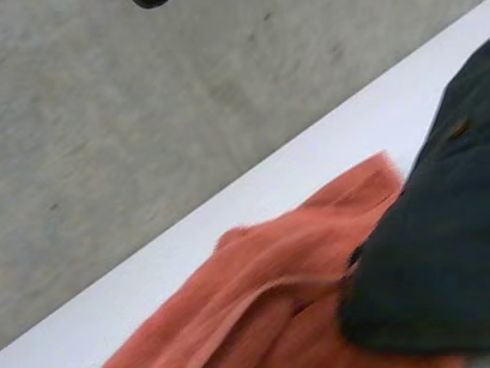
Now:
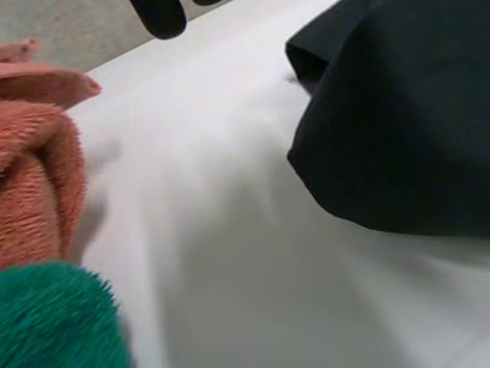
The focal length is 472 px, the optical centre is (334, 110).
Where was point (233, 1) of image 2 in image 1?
[133, 258]
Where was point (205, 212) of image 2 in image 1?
out of view
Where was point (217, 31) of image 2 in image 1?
[106, 321]
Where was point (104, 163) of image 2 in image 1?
out of view
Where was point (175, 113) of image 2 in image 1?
out of view
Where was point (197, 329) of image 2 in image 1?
out of view
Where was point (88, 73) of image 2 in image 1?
out of view
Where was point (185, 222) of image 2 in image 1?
out of view
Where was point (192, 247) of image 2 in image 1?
out of view
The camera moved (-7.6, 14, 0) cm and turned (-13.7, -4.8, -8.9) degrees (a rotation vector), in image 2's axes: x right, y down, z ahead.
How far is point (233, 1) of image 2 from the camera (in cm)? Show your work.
Same point in image 1: (133, 258)
Lens distortion: small
Without the rotation = (133, 258) rotated by (13.7, 4.8, 8.9) degrees = (174, 111)
Shift in y = 111 - 1 = 110 px
Pixels from centre = 111 - 110 = 1 px
Depth = (focal length * move down - pixels from centre * move ahead) / shift = (472 * 14 - 1 * 0) / 110 = (6608 - 0) / 110 = 6608 / 110 = 60.1 cm
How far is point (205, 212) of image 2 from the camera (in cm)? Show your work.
Same point in image 1: out of view, so can't triangulate
Estimated depth: about 22.2 cm
